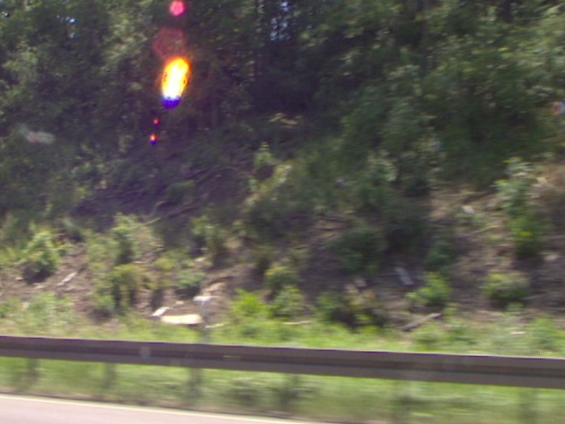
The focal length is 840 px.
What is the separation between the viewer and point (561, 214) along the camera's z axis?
79.7ft

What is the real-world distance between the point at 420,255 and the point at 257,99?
803 inches

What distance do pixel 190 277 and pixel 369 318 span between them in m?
5.62

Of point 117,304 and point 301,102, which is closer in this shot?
point 117,304

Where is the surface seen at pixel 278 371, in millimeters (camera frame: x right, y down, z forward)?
(-64, 1836, 10195)

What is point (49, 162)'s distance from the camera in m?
38.2

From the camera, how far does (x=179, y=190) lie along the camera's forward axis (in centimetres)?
3052

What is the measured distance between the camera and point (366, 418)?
31.9 ft

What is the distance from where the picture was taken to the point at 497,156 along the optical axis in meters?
29.5

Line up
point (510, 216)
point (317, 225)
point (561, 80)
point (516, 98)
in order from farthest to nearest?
point (561, 80) > point (516, 98) > point (317, 225) > point (510, 216)

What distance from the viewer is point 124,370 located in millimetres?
12190

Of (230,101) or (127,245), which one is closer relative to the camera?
(127,245)

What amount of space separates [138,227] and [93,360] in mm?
15564

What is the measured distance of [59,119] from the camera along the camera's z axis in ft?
148

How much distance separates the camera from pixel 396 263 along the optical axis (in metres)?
23.2

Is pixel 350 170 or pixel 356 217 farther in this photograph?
pixel 350 170

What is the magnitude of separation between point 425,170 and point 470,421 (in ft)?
65.8

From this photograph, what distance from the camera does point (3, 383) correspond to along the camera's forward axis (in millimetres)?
11934

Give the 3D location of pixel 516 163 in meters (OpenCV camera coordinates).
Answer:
(7.07, -1.39, 28.39)

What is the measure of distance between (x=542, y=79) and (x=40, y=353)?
25093 mm

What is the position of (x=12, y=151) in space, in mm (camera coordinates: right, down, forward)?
(-13629, -3037, 41500)

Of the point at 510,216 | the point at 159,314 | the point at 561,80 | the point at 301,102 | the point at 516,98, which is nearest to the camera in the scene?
the point at 159,314

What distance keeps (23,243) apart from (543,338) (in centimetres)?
1764
